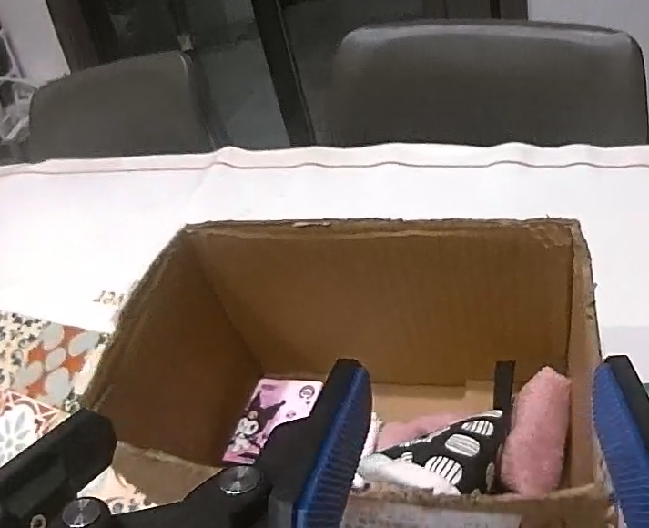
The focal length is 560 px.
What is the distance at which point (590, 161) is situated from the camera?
50.5 centimetres

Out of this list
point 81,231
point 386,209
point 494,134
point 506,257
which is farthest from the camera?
point 81,231

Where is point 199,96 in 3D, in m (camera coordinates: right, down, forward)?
(-0.180, -0.223, 0.739)

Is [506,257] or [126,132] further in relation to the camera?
[126,132]

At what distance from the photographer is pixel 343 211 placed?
0.551 meters

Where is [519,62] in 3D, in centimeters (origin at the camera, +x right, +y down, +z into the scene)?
(20.1, -21.6, 54.4)

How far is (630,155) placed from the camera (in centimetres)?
49.8

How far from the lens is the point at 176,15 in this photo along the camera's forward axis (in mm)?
1638

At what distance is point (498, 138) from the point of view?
583 mm

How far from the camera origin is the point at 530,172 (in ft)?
1.710

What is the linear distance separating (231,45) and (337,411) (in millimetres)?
1781

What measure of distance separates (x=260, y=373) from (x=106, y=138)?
554 millimetres

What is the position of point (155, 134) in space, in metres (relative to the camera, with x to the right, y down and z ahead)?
(-0.250, -0.177, 0.768)

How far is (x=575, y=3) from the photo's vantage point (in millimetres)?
1116

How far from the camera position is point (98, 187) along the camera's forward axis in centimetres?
73.4

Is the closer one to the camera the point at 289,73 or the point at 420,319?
the point at 420,319

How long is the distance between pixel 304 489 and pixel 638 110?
0.561 m

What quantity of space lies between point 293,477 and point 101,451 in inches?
2.83

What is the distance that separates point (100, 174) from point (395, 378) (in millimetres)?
577

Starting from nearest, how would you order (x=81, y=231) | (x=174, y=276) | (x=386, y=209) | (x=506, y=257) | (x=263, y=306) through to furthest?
(x=506, y=257) → (x=174, y=276) → (x=263, y=306) → (x=386, y=209) → (x=81, y=231)

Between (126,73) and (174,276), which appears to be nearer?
(174,276)

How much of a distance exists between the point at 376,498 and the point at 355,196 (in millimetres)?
413

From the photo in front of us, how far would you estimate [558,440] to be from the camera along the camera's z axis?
26.8 centimetres
